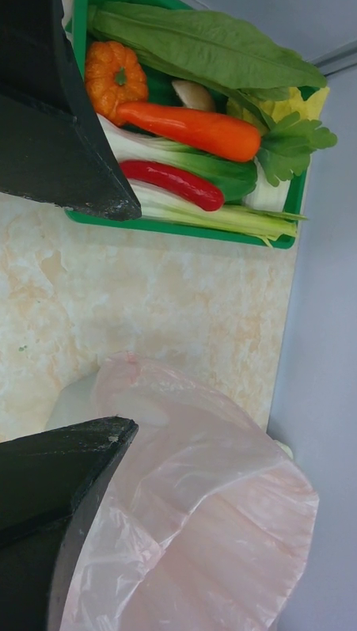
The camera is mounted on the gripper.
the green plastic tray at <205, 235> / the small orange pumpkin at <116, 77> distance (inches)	8.1
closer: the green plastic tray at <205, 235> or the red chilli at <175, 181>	red chilli
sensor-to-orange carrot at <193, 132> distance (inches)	14.9
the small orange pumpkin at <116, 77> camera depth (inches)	13.7
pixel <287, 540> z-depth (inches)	13.5
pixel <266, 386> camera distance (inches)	27.7
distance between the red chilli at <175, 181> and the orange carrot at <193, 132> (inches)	2.2
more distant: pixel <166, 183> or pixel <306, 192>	pixel <306, 192>
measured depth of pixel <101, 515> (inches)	8.7
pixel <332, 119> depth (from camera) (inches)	23.9
